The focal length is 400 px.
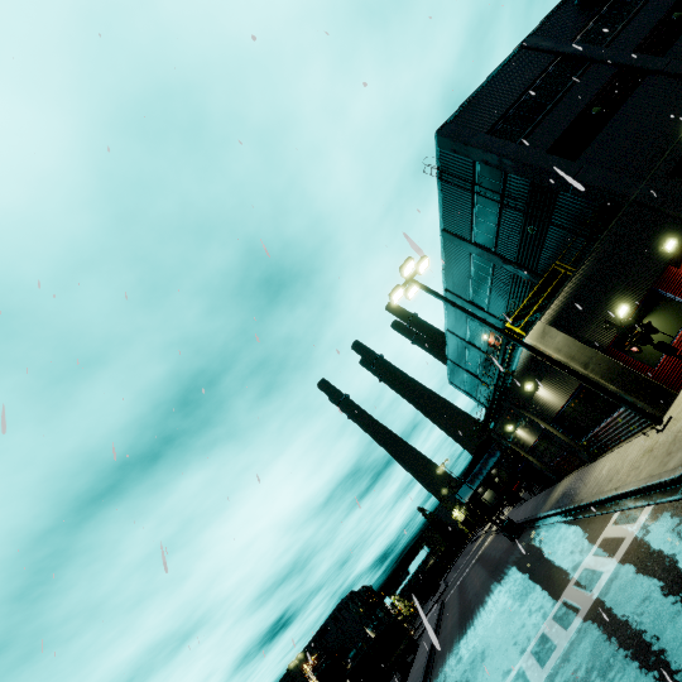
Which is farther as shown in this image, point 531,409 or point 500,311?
point 500,311

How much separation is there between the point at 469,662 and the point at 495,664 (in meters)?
4.83

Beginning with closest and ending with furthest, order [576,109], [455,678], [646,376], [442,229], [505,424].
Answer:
[646,376]
[455,678]
[576,109]
[505,424]
[442,229]

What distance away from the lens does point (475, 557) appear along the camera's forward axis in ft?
186

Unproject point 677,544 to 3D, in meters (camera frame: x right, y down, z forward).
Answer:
(6.41, 3.82, 7.88)

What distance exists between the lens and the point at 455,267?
1248 inches

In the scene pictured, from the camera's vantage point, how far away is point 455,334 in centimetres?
4212

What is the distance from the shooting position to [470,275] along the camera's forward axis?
31.2 metres

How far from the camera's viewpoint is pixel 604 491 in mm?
14103

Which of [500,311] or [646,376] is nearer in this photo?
[646,376]

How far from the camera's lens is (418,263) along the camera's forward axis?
17098 mm

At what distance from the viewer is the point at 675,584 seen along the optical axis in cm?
709

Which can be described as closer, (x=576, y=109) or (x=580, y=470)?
(x=576, y=109)

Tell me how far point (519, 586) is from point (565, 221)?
57.5 ft

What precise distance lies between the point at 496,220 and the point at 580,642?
68.6 ft

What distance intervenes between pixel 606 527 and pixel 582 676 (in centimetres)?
581

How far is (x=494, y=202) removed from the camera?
23302 mm

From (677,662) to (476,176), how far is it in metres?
21.8

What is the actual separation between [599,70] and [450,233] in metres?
11.5

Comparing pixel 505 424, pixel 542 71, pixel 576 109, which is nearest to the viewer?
pixel 576 109

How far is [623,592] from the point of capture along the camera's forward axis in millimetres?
8648

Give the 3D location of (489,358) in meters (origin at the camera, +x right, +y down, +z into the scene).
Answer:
(15.02, 1.52, 40.50)

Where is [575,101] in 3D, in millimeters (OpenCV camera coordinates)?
(12105, -12317, 20347)
